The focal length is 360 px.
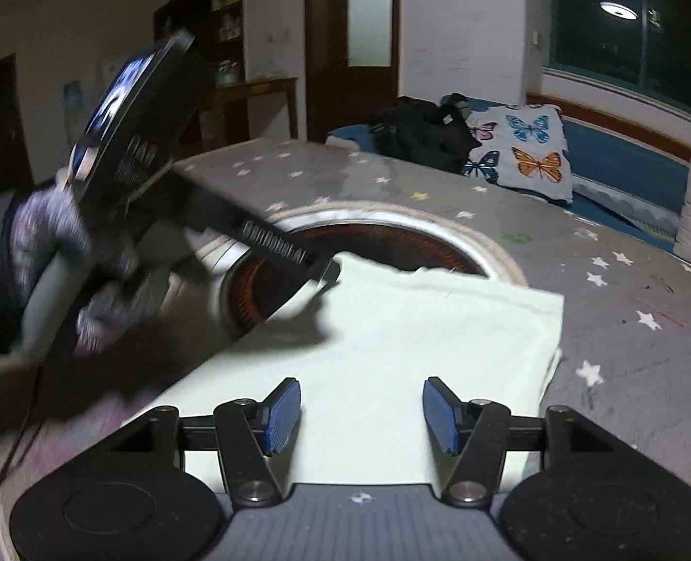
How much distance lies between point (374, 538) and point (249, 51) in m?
3.47

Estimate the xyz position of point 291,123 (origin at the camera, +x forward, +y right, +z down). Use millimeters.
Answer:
(2755, -449, -1288)

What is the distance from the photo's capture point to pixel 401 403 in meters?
0.16

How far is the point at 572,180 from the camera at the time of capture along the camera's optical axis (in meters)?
1.40

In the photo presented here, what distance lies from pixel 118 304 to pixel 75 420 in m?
0.10

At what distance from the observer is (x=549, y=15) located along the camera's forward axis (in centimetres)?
164.5

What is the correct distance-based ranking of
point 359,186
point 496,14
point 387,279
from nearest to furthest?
1. point 387,279
2. point 359,186
3. point 496,14

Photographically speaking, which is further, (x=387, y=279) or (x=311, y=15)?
(x=311, y=15)

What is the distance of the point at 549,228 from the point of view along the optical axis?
39.7 cm

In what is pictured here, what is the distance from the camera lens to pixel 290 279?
317 mm

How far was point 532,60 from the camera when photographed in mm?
1585

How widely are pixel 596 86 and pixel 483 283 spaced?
233.7 cm

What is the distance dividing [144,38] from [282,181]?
4.96 m

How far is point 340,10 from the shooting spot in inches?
87.16

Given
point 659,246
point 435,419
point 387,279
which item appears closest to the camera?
point 435,419

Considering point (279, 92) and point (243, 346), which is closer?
point (243, 346)

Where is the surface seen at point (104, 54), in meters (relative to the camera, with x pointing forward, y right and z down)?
(3.152, -3.088, -2.931)

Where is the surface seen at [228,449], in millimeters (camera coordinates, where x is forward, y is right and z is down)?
(69, -25, 36)

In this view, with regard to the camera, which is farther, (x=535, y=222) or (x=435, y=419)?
(x=535, y=222)

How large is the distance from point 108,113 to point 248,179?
44.6cm

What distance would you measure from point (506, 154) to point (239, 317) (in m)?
1.45

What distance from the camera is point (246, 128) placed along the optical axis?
3125 mm

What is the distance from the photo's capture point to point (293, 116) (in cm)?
271.2
